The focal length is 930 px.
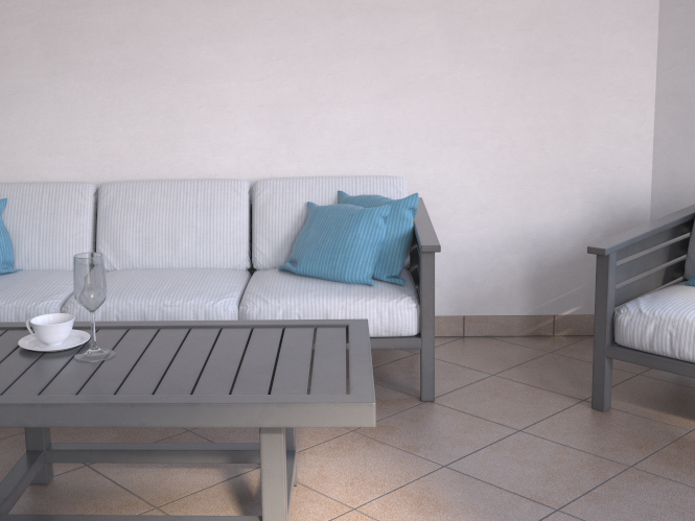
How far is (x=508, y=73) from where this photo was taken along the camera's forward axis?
13.2 ft

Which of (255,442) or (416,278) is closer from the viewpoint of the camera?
(255,442)

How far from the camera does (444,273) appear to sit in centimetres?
421

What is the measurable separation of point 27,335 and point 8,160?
66.5 inches

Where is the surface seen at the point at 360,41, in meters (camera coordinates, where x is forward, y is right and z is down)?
(3.99, 0.05, -0.95)

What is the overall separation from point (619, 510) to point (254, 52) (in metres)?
2.38

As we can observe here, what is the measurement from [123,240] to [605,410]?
6.61 ft

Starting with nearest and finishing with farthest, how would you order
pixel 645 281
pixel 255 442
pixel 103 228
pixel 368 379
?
pixel 368 379
pixel 255 442
pixel 645 281
pixel 103 228

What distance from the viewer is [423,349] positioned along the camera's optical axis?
3.43 meters

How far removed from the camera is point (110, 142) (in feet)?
13.4

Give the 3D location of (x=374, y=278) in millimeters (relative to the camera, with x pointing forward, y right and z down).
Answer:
(3590, 103, 68)

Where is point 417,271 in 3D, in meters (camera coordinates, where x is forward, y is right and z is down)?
(3.98, 0.30, 0.05)

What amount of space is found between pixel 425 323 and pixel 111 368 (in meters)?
1.34

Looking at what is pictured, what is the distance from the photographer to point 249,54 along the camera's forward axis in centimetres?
400

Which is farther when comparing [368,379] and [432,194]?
[432,194]

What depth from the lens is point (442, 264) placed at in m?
4.20

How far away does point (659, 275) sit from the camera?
142 inches

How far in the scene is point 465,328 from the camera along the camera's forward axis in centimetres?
426

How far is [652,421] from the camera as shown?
3291 millimetres

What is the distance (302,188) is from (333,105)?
16.4 inches

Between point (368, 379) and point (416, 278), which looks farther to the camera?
point (416, 278)

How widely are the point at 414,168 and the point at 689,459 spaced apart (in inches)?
66.9

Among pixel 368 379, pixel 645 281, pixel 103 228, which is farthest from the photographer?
pixel 103 228
